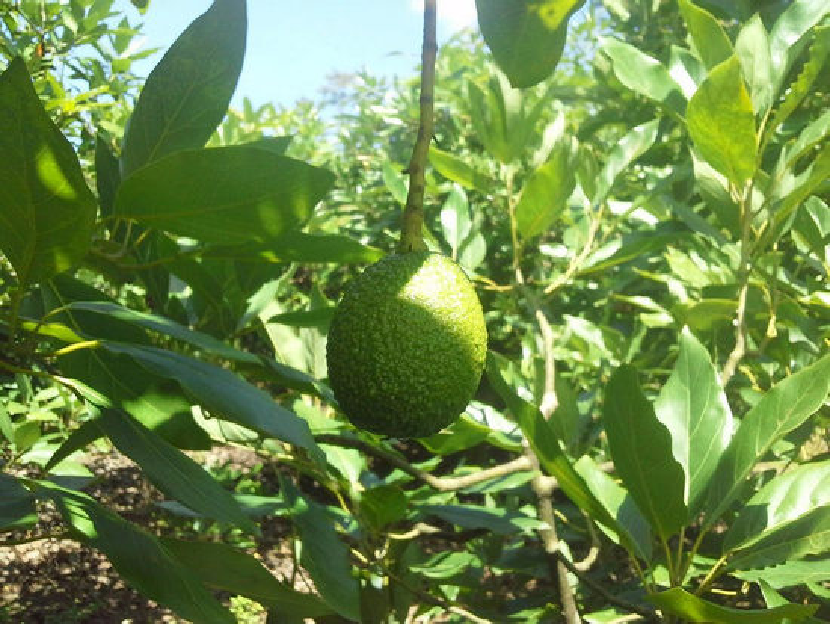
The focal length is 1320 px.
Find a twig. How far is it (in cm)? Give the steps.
Location: (423, 473)
Opposite edges: (317, 440), (531, 469)
Size in pixels = √((531 - 317)² + (469 - 440)²) = 216 px
Physical size ≈ 15.5 cm
Depth = focal length · physical size / size in pixels = 1320 · 15.5 / 216 = 94.7 cm
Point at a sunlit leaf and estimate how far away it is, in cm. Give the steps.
Location: (224, 194)
Opposite edges: (115, 198), (328, 191)
Size in pixels = √((328 - 115)² + (198 - 191)²) = 213 px
Physical size ≈ 11.1 cm
Depth = focal length · physical size / size in pixels = 1320 · 11.1 / 213 = 68.8 cm
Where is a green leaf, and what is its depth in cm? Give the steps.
Location: (225, 395)
Opposite edges: (106, 342), (323, 457)
Size in pixels = √((323 - 106)² + (457 - 342)²) = 246 px
Physical size ≈ 13.0 cm
Depth = focal length · physical size / size in pixels = 1320 · 13.0 / 246 = 69.8 cm
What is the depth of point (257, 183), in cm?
69.0
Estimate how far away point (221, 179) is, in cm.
68.3
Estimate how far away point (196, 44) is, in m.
0.706
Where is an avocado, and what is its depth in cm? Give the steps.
Location: (408, 345)
Opposite edges: (387, 434), (429, 251)
Size in pixels = √((429 - 387)² + (434 - 251)²) = 188 px
Physical size ≈ 9.4 cm
Depth = focal length · physical size / size in pixels = 1320 · 9.4 / 188 = 66.0 cm
